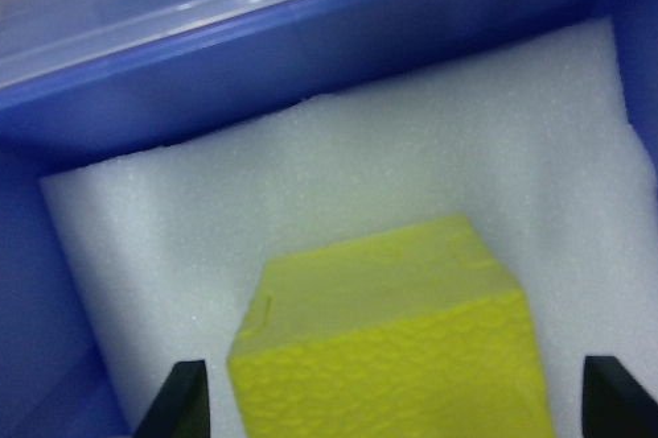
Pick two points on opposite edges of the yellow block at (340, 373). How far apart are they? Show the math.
Real size ≈ 6.8 cm
Endpoints: (235, 393), (533, 337)
Apparent size = √((533 - 235)² + (393 - 337)²) = 303 px
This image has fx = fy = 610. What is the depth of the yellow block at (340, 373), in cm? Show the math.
Distance from the camera = focal length · real size / apparent size = 610 · 6.8 / 303 = 13.7 cm
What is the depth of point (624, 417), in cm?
11.6
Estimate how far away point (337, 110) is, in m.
0.188
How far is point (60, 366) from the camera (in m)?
0.176
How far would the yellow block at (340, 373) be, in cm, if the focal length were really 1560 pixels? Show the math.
Distance from the camera = focal length · real size / apparent size = 1560 · 6.8 / 303 = 35.0 cm
